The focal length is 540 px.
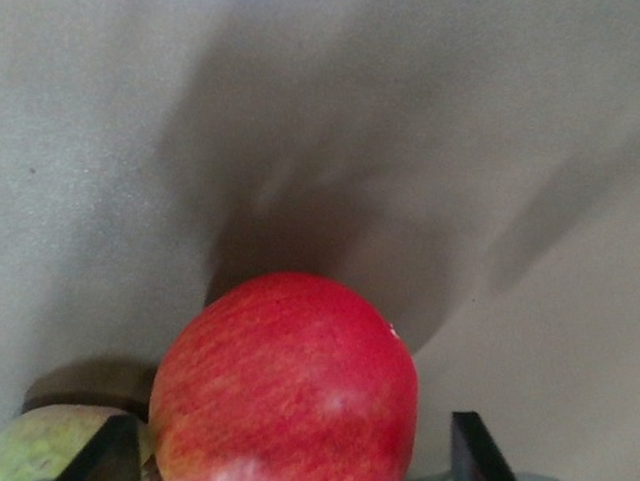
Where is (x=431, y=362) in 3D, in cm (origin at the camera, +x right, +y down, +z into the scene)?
(4.2, 4.6, 20.3)

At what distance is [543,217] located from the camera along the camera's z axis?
0.564 ft

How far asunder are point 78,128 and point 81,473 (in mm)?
91

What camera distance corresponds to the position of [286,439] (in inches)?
5.30

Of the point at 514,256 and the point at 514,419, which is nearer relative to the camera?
the point at 514,256

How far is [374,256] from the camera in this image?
0.178 meters

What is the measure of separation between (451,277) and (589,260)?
0.155 feet

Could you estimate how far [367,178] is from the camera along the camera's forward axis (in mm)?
164

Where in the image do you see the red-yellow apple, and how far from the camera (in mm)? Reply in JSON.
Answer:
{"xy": [286, 413], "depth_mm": 135}

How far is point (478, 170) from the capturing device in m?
0.163

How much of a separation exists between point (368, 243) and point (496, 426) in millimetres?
106

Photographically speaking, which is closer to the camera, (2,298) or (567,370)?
(2,298)

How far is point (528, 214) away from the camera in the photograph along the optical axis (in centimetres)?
17.2

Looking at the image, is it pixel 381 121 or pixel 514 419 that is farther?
pixel 514 419

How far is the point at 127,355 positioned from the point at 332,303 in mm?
89

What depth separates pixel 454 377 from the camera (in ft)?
0.681

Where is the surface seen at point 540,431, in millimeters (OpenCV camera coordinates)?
(93, 80, 225)

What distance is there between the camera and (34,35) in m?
0.141
